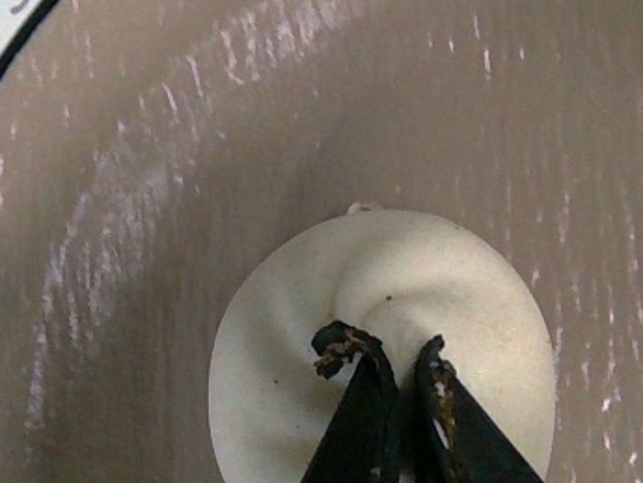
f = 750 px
> Order the surface at (x=69, y=461) and the surface at (x=614, y=138) by distance to the camera: which is closest?
surface at (x=614, y=138)
> Order the surface at (x=12, y=8) and the surface at (x=79, y=55) by distance to the camera: which is closest?
surface at (x=79, y=55)
> Order the surface at (x=424, y=379) and the surface at (x=138, y=263) by distance to the camera: which is closest?
surface at (x=424, y=379)
> Estimate depth: the surface at (x=468, y=124). (in cm) Roughly is fine. Number only.
15
